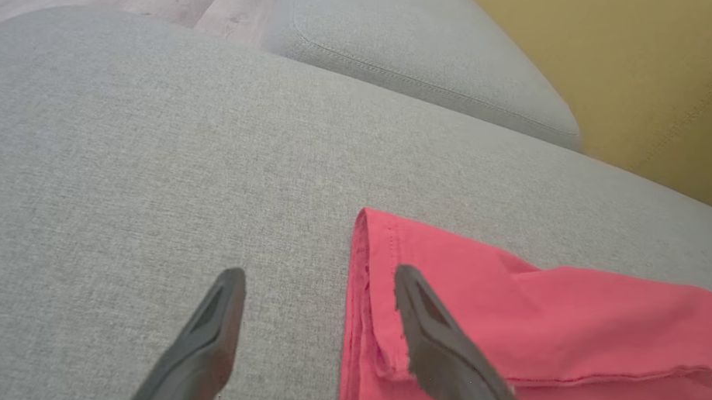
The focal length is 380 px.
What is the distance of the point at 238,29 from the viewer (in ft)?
4.48

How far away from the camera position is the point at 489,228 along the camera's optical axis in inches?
10.48

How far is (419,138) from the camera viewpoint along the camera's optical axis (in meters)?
0.34

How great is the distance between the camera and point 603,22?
808 millimetres

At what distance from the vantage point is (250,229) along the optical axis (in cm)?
19.4

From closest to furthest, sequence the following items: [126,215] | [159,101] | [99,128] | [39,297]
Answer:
[39,297]
[126,215]
[99,128]
[159,101]

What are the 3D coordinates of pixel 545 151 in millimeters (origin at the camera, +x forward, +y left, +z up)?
(434, -202, 51)

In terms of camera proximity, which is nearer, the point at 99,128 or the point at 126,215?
the point at 126,215

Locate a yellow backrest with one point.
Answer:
(659, 51)

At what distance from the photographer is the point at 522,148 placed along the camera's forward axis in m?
0.41

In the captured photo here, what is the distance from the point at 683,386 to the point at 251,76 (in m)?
0.36

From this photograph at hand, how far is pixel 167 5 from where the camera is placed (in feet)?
4.29

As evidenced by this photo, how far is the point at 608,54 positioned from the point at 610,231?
59.1 centimetres

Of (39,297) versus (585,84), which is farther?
(585,84)

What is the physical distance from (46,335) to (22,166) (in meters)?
0.10

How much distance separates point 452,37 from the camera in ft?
2.28

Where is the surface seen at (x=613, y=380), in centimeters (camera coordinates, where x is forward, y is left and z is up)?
(19.4, -13.3, -9.3)

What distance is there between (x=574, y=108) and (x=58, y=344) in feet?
2.93
